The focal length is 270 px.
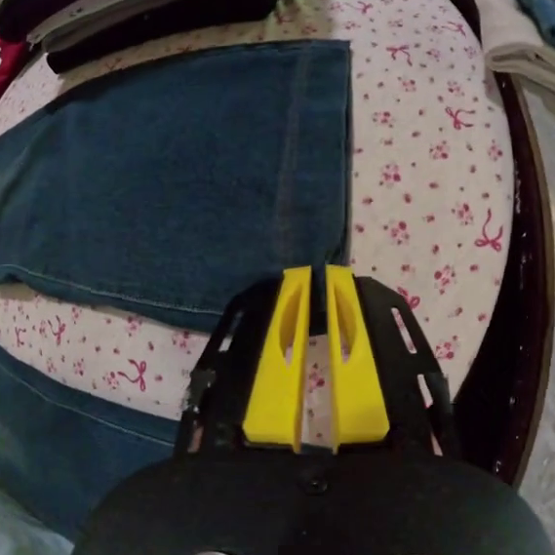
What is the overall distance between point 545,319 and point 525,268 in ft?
0.155

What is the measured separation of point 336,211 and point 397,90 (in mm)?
128

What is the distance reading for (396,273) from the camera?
0.172m

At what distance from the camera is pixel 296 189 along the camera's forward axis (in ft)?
0.591

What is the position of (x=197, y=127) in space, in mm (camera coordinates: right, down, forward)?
(-68, -122, 201)

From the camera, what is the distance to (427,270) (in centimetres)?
16.8

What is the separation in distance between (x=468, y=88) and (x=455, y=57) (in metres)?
0.044

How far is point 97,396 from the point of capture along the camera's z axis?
20.6 centimetres

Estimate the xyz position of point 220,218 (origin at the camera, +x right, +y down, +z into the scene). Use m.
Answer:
(-0.040, -0.041, 0.189)

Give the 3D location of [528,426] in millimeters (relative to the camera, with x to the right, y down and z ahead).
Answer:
(180, 113, 128)

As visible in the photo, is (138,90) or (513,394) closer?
(513,394)

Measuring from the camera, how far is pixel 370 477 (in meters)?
0.044

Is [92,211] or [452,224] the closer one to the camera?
[452,224]

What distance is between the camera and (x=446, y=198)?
0.169m

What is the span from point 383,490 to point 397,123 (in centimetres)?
22.5

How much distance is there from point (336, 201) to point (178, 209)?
4.58 inches

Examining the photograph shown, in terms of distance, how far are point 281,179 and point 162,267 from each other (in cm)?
10.6

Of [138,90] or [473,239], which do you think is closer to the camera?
[473,239]

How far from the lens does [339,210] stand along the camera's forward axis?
17.2 cm

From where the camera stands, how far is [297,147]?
0.600 feet

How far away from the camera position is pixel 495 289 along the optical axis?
6.17 inches
